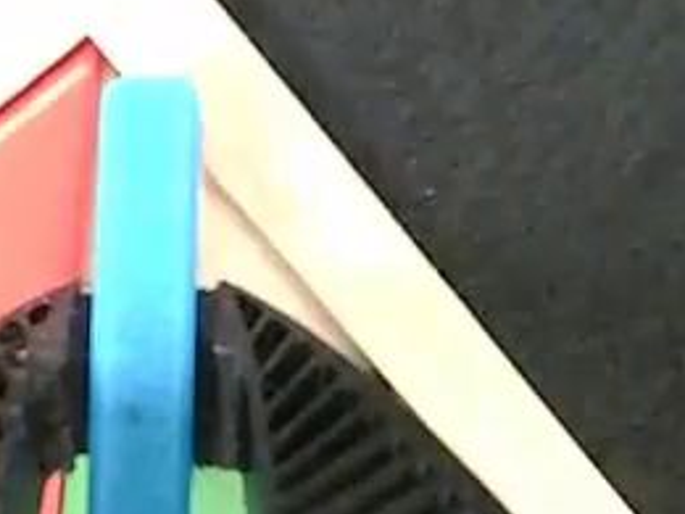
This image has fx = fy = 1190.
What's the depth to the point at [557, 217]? 14.1cm
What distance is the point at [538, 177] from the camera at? 13.9cm
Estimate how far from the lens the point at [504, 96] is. 13.4cm
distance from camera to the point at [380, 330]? 14.3cm
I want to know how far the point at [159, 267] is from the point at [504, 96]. 4.4cm
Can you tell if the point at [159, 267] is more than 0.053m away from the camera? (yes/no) yes
